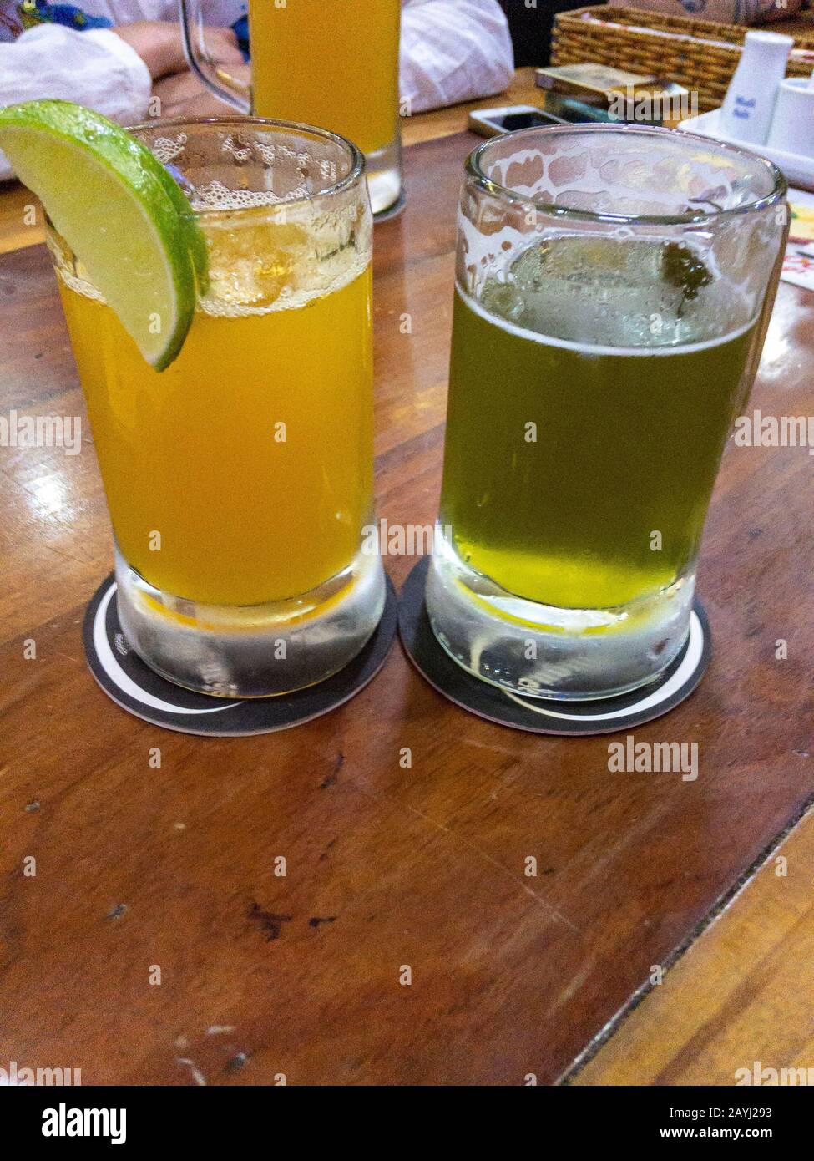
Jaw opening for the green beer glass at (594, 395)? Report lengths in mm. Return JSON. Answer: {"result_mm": 78}
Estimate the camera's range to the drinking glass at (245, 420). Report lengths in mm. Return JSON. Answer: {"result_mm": 346}
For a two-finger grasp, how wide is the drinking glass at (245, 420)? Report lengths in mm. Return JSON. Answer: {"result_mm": 78}
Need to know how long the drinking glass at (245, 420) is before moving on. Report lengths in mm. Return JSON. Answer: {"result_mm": 157}
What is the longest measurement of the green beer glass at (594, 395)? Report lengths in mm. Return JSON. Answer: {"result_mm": 155}
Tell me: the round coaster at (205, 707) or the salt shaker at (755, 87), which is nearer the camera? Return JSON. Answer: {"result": "round coaster"}
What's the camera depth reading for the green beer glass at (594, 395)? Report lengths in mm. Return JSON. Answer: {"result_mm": 342}
